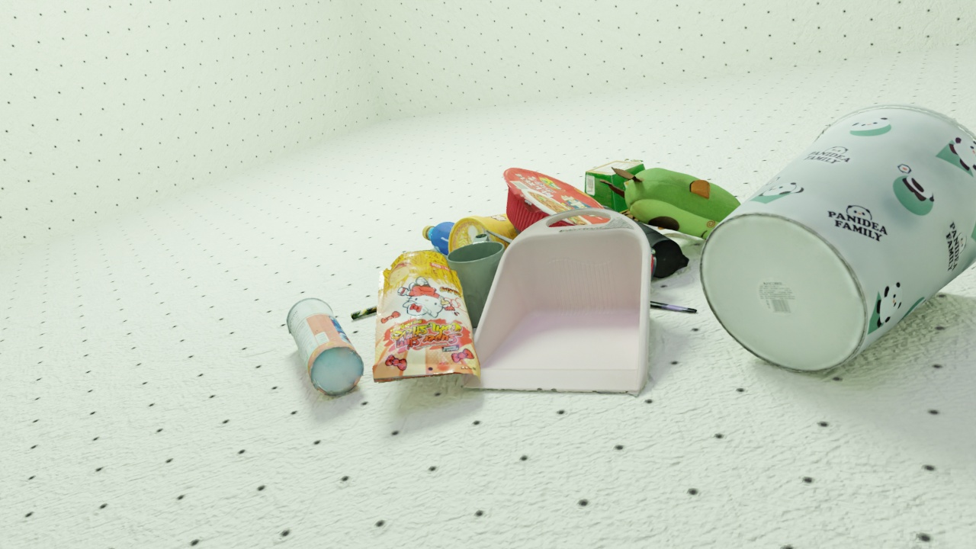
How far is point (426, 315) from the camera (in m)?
0.845
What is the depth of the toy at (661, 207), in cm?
109.8
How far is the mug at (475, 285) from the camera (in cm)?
102.9
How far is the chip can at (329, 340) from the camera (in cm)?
96.9
